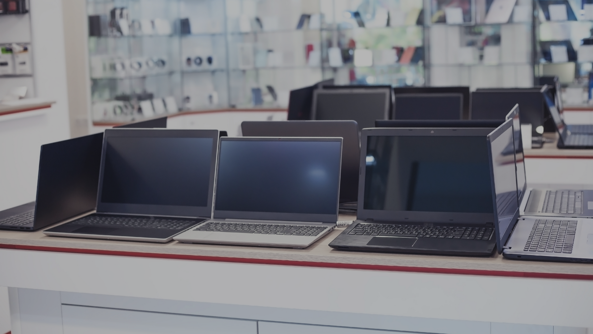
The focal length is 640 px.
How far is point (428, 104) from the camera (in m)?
3.531
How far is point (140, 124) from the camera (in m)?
2.652
